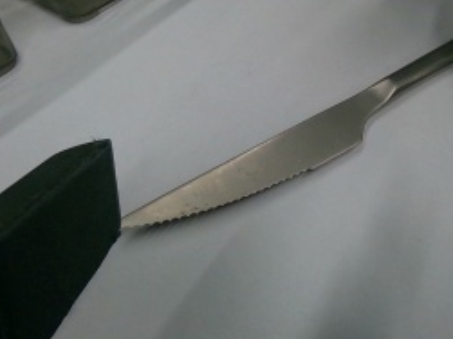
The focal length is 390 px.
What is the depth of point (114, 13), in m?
0.207
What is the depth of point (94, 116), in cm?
16.1
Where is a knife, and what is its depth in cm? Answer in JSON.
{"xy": [296, 150], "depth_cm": 15.3}
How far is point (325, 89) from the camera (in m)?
0.176
